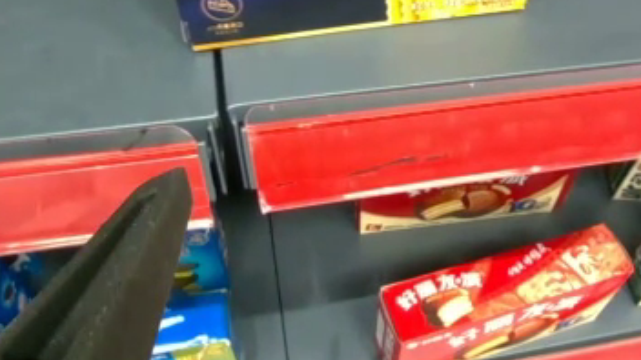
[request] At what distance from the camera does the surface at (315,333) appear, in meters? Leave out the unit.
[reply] 0.589
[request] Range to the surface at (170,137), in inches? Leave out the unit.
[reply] 9.4
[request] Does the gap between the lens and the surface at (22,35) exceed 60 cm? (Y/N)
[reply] N.
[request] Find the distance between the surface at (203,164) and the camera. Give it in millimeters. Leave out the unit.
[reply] 241
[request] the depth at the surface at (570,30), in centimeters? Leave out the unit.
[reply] 26.2
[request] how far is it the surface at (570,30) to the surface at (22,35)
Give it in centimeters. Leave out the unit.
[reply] 26.2
